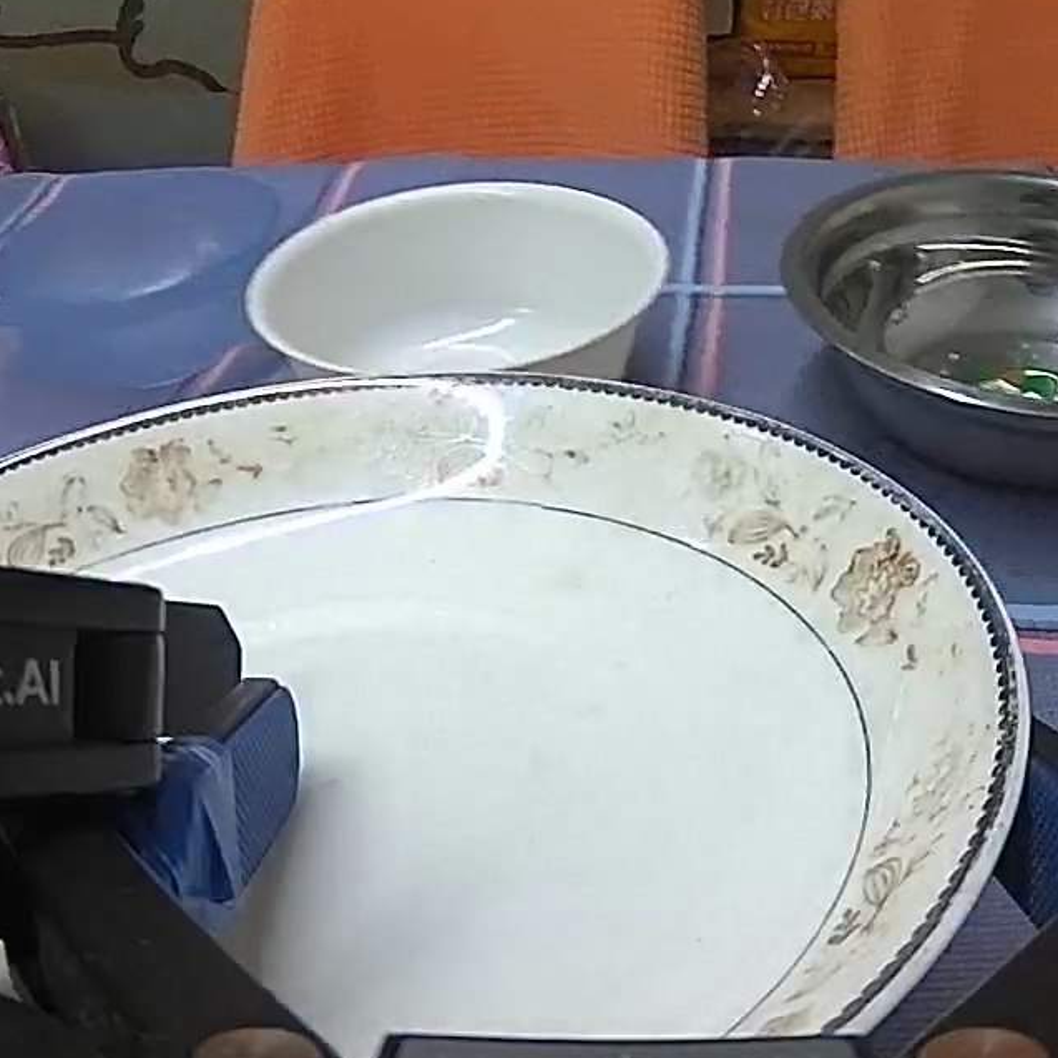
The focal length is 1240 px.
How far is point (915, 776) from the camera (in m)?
0.126
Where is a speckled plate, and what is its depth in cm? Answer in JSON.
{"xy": [656, 698], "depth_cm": 15.6}
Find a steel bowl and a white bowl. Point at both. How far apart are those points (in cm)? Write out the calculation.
Steel bowl: at (1027, 331), depth ~ 36.2 cm
White bowl: at (435, 279), depth ~ 38.4 cm
Gap across the image ~ 18.1 cm
Depth gap = 38.4 - 36.2 = 2.2 cm
Straight-line distance = sqrt(gap across the image**2 + depth gap**2) = sqrt(18.1**2 + 2.2**2) = 18.2 cm
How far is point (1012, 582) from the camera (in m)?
0.292
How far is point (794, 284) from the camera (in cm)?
33.2
